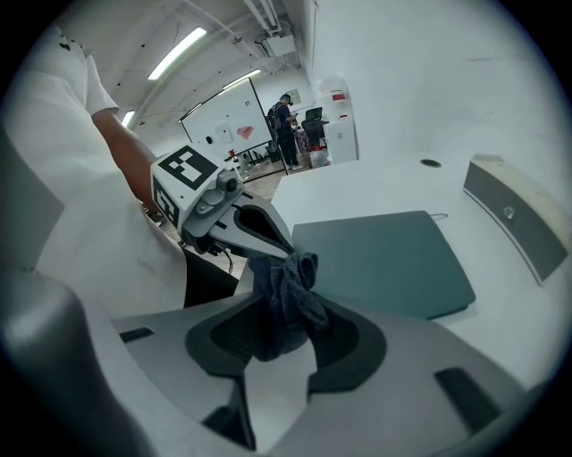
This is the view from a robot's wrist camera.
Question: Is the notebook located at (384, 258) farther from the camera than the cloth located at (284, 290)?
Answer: yep

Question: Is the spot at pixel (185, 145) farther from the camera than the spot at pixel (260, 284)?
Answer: yep

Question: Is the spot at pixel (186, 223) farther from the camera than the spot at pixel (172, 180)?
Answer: yep

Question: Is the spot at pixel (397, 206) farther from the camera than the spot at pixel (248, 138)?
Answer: nope

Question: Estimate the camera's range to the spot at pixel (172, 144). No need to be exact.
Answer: ~283 centimetres

